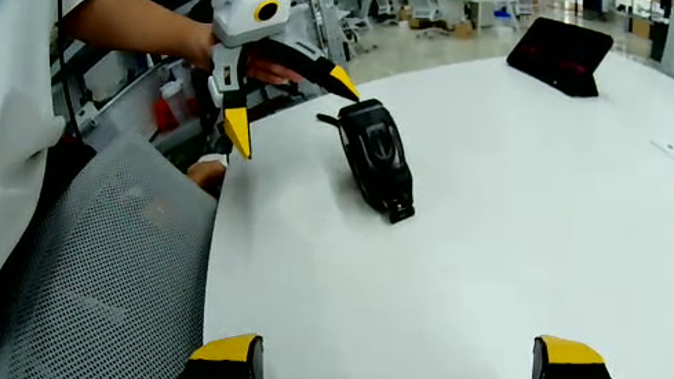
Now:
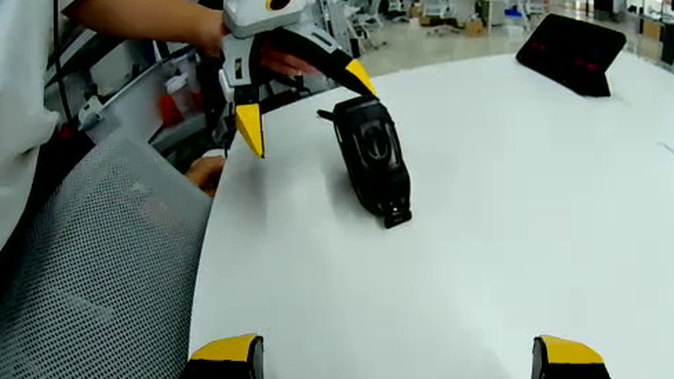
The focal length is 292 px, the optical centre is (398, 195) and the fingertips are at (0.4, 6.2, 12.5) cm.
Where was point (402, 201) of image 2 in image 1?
[406, 198]
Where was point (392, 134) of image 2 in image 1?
[395, 136]
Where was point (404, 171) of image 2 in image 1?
[407, 170]
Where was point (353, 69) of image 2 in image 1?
[338, 75]
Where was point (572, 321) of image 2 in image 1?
[569, 321]
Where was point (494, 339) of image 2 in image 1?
[491, 339]
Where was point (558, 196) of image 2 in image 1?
[552, 192]
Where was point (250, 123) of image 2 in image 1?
[238, 127]
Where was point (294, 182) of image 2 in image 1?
[298, 182]
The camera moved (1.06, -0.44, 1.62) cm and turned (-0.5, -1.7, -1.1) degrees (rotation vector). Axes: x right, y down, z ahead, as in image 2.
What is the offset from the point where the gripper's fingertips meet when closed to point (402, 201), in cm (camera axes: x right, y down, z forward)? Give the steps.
Match in image 1: (406, 198)
Lens distortion: too large to triangulate
Depth by eye ≈ 23.8 cm
Right of the camera = (x − centre x) × depth / focal length = (402 − 398) × 23.8 / 292 = 0.3 cm
Down from the camera = (y − centre y) × depth / focal length = (201 − 195) × 23.8 / 292 = 0.5 cm
From the fingertips = (right, down, depth) − fingertips = (0.3, 0.5, 23.8) − (0.4, 6.2, 12.5) = (-0.1, -5.7, 11.3) cm
If I closed now, would that point be between the fingertips? no
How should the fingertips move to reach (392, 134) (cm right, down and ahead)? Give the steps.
Match in image 1: (395, 136)
Lens distortion: small
With the camera's turn undone = (395, 136) rotated by (0.5, 1.7, 1.1) degrees = (405, 133)
Shift in x = 405 − 392 = 13 px
Pixels from centre = 405 − 398 = 7 px
Depth = (focal length × move right − pixels from centre × move ahead) / shift = (292 × 1.06 − 7 × 1.62) / 13 = (309.52 − 11.34) / 13 = 298.18 / 13 = 22.9 cm
Right of the camera = (x − centre x) × depth / focal length = (392 − 398) × 22.9 / 292 = -0.5 cm
Down from the camera = (y − centre y) × depth / focal length = (134 − 195) × 22.9 / 292 = -4.8 cm
From the fingertips = (right, down, depth) − fingertips = (-0.5, -4.8, 22.9) − (0.4, 6.2, 12.5) = (-0.9, -11.0, 10.4) cm
If I closed now, would that point be between the fingertips? no
